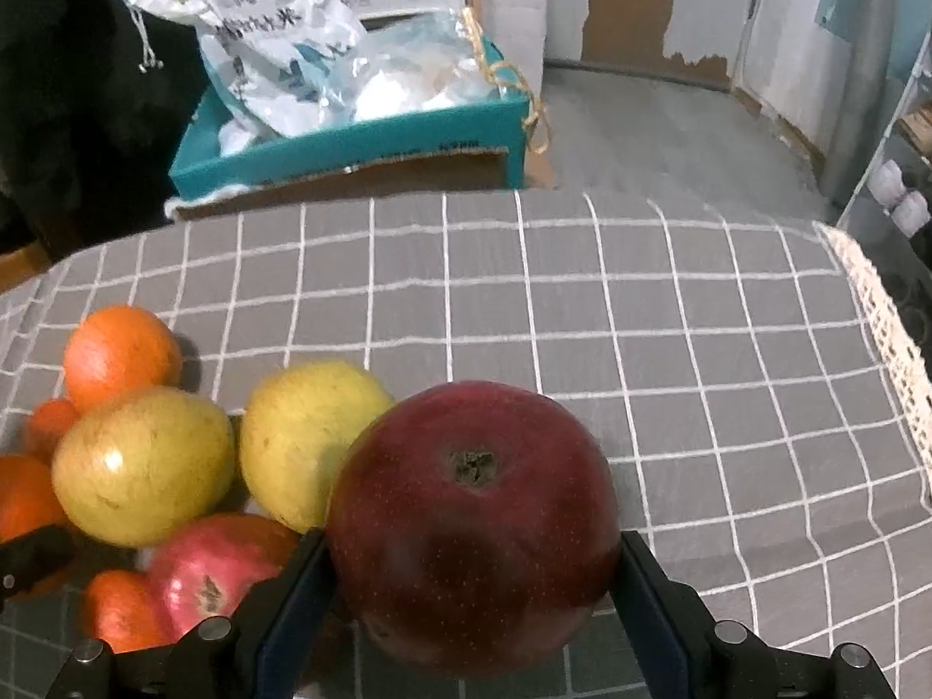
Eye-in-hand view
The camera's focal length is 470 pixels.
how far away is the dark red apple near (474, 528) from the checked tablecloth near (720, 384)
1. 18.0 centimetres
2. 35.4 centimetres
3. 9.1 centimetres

1

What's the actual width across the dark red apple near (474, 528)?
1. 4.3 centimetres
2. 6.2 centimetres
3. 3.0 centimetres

2

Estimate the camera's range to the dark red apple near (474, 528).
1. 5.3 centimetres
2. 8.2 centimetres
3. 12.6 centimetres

2

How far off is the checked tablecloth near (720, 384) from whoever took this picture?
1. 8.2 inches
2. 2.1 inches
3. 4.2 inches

1

